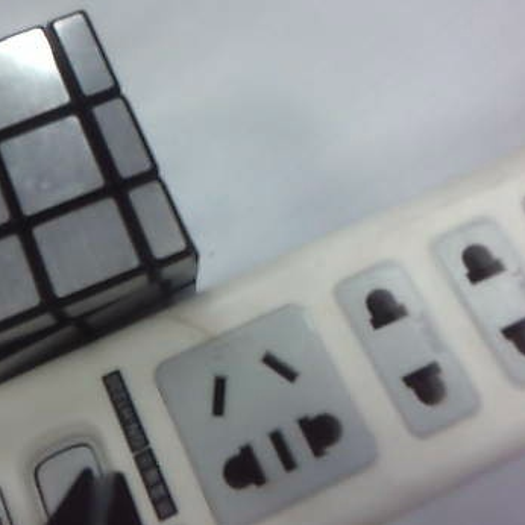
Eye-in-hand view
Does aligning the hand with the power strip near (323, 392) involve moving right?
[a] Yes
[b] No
a
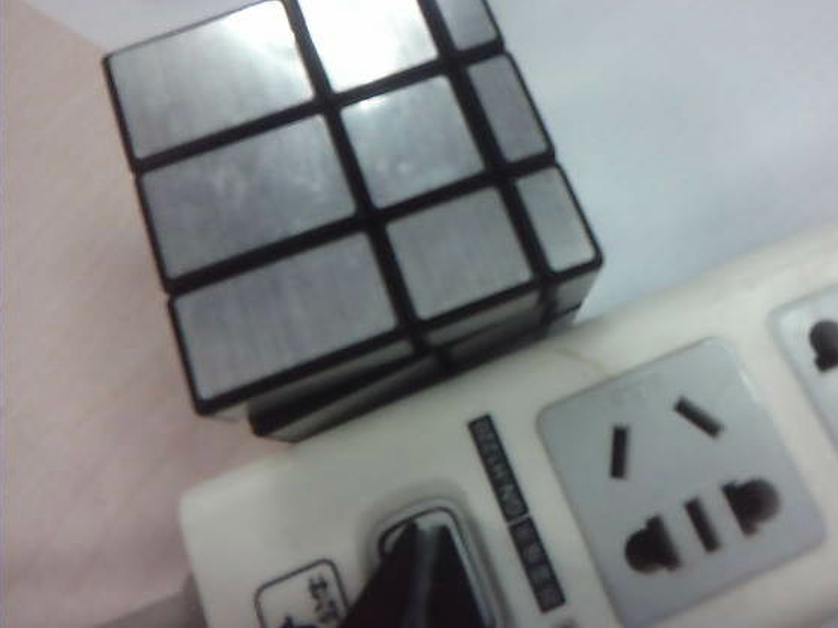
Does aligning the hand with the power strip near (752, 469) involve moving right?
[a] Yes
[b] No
a
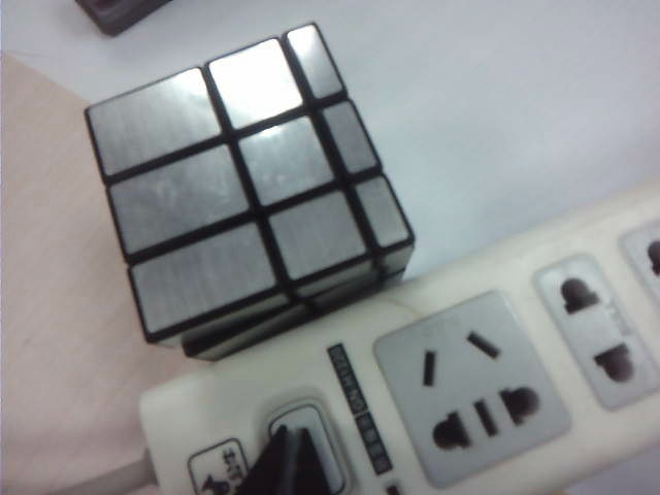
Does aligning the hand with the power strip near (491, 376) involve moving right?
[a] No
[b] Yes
b
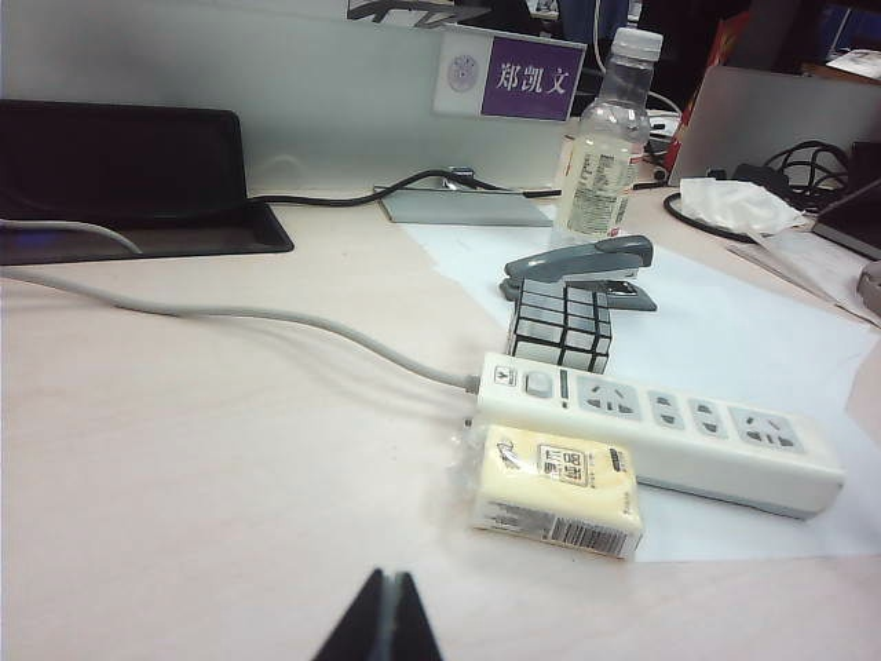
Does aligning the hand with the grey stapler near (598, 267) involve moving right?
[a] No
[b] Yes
b
